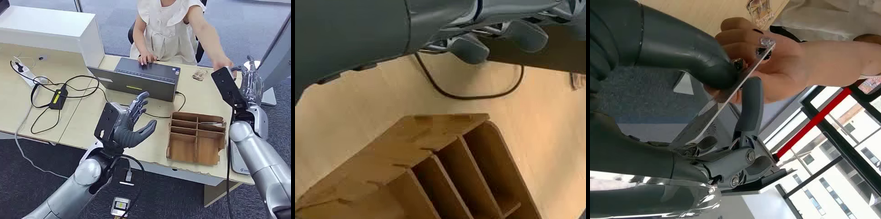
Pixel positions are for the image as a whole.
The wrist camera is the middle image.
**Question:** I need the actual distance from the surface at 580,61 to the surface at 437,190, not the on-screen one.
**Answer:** 6.4 inches

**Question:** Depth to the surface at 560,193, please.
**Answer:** 22.7 inches

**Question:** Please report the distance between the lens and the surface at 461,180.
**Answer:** 14.0 inches

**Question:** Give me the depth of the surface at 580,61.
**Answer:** 12.4 inches

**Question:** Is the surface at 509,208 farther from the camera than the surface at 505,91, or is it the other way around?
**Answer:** The surface at 505,91

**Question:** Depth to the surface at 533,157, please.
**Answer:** 21.4 inches

